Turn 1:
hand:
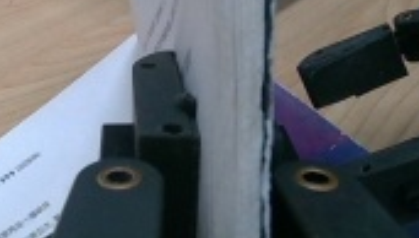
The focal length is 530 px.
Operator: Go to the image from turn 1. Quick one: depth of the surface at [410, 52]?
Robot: 0.230 m
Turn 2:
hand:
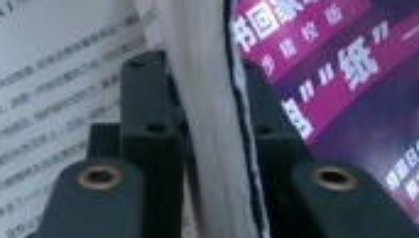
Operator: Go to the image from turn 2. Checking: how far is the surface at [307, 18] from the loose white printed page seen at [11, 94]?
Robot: 0.089 m
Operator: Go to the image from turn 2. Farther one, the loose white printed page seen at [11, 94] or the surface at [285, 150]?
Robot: the loose white printed page seen at [11, 94]
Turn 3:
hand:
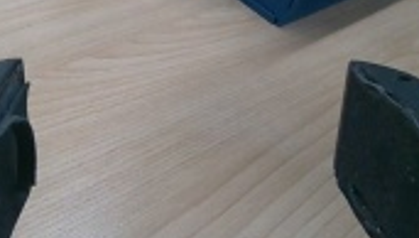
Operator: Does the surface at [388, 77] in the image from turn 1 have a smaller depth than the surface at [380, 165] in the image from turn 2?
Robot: no
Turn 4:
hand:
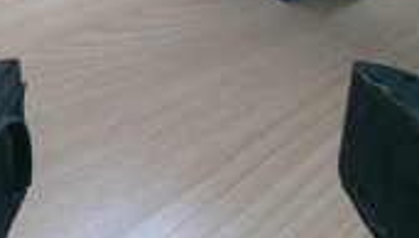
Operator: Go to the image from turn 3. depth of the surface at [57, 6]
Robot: 0.312 m
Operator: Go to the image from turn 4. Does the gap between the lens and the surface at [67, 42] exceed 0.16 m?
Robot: yes
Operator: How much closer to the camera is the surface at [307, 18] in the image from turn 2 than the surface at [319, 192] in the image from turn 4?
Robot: 0.092 m
